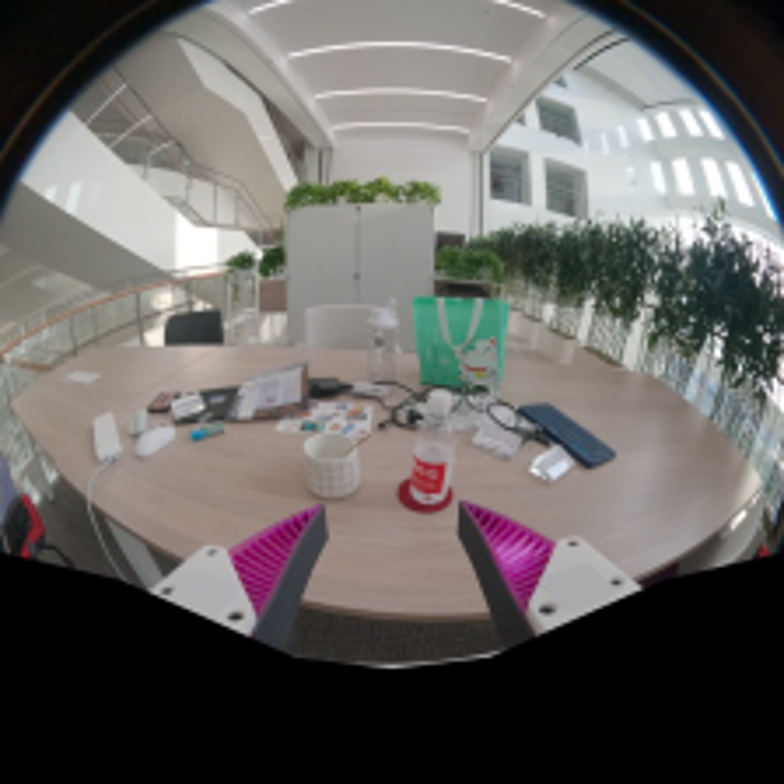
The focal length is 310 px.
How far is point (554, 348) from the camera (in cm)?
322.1
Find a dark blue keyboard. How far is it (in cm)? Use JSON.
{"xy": [575, 439], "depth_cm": 60.1}
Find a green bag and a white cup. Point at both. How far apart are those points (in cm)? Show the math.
Green bag: at (460, 341), depth: about 79.7 cm
White cup: at (337, 474), depth: about 42.9 cm
Difference in the image plane: about 36.2 cm
Depth difference = 79.7 - 42.9 = 36.8 cm
Distance = sqrt(difference in the image plane^2 + depth difference^2) = sqrt(36.2^2 + 36.8^2) = 51.6 cm
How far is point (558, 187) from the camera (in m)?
4.79
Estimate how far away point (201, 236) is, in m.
3.43
